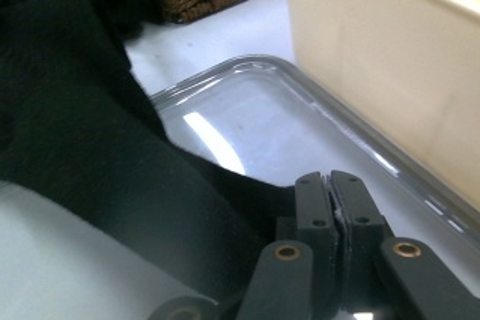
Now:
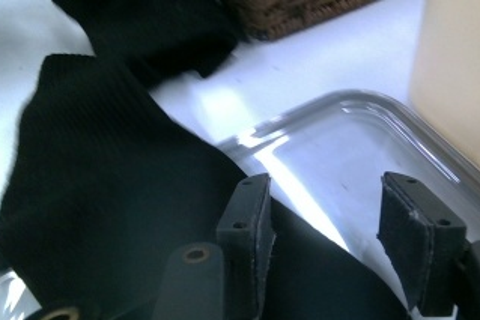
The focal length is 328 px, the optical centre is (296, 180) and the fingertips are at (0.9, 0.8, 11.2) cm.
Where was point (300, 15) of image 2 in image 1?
[209, 0]
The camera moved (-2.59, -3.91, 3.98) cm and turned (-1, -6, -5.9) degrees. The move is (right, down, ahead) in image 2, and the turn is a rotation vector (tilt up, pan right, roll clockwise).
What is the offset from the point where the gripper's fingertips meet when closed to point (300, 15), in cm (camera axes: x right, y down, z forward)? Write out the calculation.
Match in image 1: (209, 0)
Lens distortion: small
Corrected for the turn = (209, 0) rotated by (1, 6, 5.9) degrees = (263, -10)
Shift in x = 263 - 300 = -37 px
Pixels from centre = 263 - 296 = -33 px
Depth = (focal length · move right - pixels from centre · move ahead) / shift = (328 · (-2.59) - (-33) · 3.98) / (-37) = (-849.52 - (-131.34)) / (-37) = -718.18 / (-37) = 19.4 cm
Right of the camera = (x - centre x) · depth / focal length = (300 - 296) · 19.4 / 328 = 0.2 cm
Down from the camera = (y - centre y) · depth / focal length = (15 - 180) · 19.4 / 328 = -9.8 cm
From the fingertips = (right, down, depth) - fingertips = (0.2, -9.8, 19.4) - (0.9, 0.8, 11.2) = (-0.7, -10.6, 8.2) cm
Between the fingers? no
